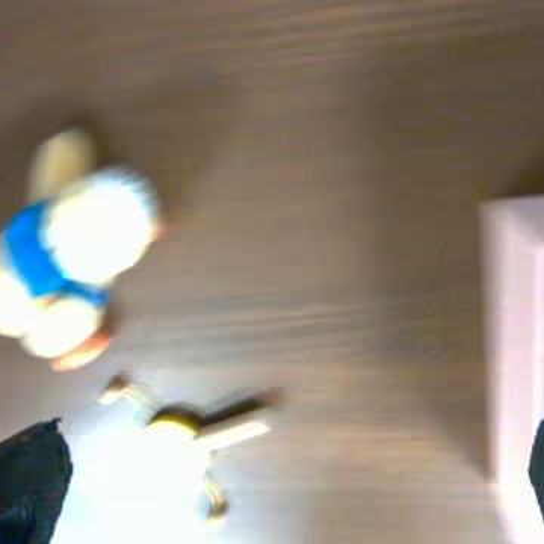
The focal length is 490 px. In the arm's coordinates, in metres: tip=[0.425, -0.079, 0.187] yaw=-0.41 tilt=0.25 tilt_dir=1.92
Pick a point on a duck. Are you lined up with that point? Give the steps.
Duck: at (47, 272)
Going straight down, the gripper lands at: (361, 240)
Offset right in the picture ≈ -0.147 m
Offset up in the picture ≈ -0.007 m
Picture right, in the arm's axes = (cos(yaw), sin(yaw)) = (cos(-0.41), sin(-0.41)) = (0.917, -0.399)
Picture up, in the arm's axes = (-sin(yaw), cos(yaw)) = (0.399, 0.917)
Move = offset right × picture right + offset up × picture up = -0.147 × (0.917, -0.399) + (-0.007) × (0.399, 0.917) = (-0.138, 0.052) m
Target = tip + move = (0.425, -0.079) + (-0.138, 0.052) = (0.287, -0.027) m
Distance to move = √((-0.138)² + 0.052²) = 0.147 m
Lined up (within 0.02 m)? 0.147 ≥ 0.02, so no
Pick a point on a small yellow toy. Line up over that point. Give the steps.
Small yellow toy: at (183, 432)
Going straight down, the gripper lands at: (361, 240)
Offset right in the picture ≈ -0.111 m
Offset up in the picture ≈ -0.133 m
Picture right, in the arm's axes = (cos(yaw), sin(yaw)) = (cos(-0.41), sin(-0.41)) = (0.917, -0.399)
Picture up, in the arm's axes = (-sin(yaw), cos(yaw)) = (0.399, 0.917)
Move = offset right × picture right + offset up × picture up = -0.111 × (0.917, -0.399) + (-0.133) × (0.399, 0.917) = (-0.155, -0.078) m
Target = tip + move = (0.425, -0.079) + (-0.155, -0.078) = (0.270, -0.157) m
Distance to move = √((-0.155)² + (-0.078)²) = 0.174 m
Lined up before the move (within 0.02 m)? 0.174 ≥ 0.02, so no
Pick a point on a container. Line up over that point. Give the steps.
Container: at (517, 348)
Going straight down, the gripper lands at: (361, 240)
Offset right in the picture ≈ 0.093 m
Offset up in the picture ≈ -0.059 m
Picture right, in the arm's axes = (cos(yaw), sin(yaw)) = (cos(-0.41), sin(-0.41)) = (0.917, -0.399)
Picture up, in the arm's axes = (-sin(yaw), cos(yaw)) = (0.399, 0.917)
Move = offset right × picture right + offset up × picture up = 0.093 × (0.917, -0.399) + (-0.059) × (0.399, 0.917) = (0.062, -0.091) m
Target = tip + move = (0.425, -0.079) + (0.062, -0.091) = (0.487, -0.170) m
Distance to move = √(0.062² + (-0.091)²) = 0.110 m
Lined up before the move (within 0.02 m)? 0.110 ≥ 0.02, so no
